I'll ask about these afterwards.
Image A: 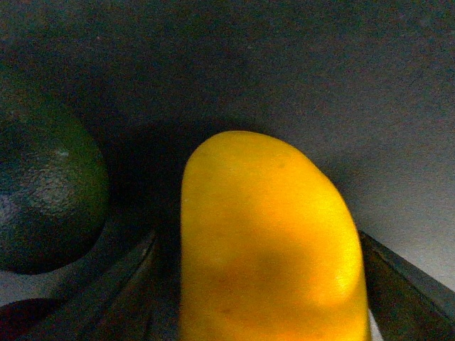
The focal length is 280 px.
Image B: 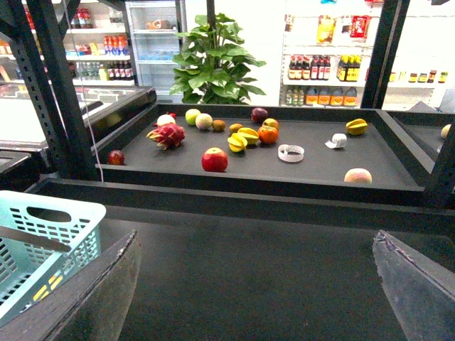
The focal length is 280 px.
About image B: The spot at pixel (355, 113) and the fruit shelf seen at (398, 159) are 0.428 m apart.
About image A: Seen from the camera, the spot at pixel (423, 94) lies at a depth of 0.115 m.
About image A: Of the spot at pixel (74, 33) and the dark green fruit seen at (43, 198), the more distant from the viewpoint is the spot at pixel (74, 33).
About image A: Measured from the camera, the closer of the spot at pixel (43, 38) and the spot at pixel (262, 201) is the spot at pixel (262, 201).
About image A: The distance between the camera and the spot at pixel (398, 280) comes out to 0.074 m.
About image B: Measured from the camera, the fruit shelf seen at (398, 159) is 1.123 m away.
